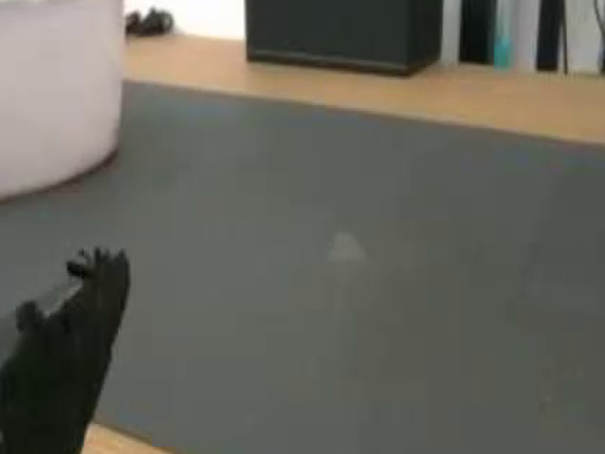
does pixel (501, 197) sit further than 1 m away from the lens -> nope
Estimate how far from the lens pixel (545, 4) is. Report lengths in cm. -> 138.7 cm
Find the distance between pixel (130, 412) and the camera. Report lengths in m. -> 0.279 m
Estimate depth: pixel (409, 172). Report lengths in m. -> 0.491 m
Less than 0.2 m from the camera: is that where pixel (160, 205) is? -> nope
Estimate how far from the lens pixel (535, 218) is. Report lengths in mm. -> 421 mm
